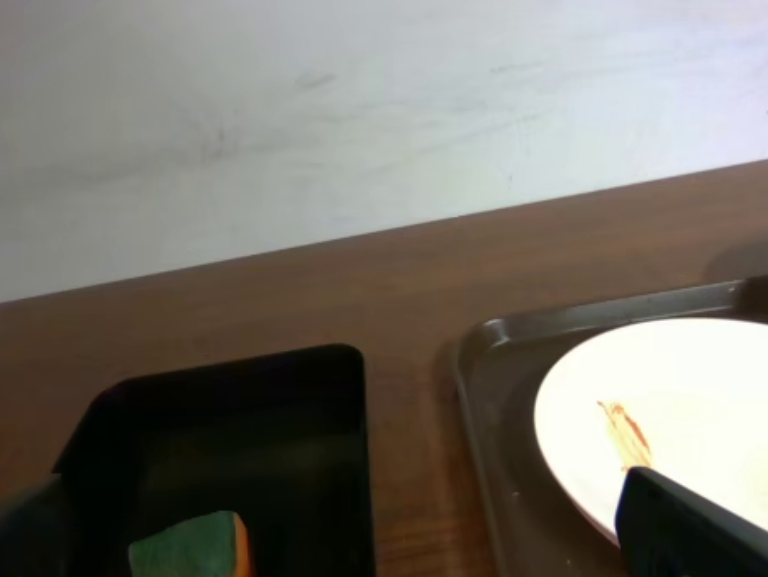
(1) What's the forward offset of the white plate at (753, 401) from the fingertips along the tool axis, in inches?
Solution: Roughly 7.2 in.
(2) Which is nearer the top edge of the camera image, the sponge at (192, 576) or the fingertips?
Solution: The fingertips are nearer the top of the camera image than the sponge at (192, 576).
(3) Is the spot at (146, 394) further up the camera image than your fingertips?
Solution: Yes.
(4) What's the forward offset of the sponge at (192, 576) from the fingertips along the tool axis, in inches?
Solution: Roughly 4.1 in.
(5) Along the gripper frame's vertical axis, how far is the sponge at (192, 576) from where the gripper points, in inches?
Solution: The gripper's vertical error to the sponge at (192, 576), expressed in its own frame, is 6.1 in down.
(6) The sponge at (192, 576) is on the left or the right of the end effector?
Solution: left
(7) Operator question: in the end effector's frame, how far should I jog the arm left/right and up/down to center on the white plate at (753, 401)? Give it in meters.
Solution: Shift 0.227 m to the right and 0.111 m down.
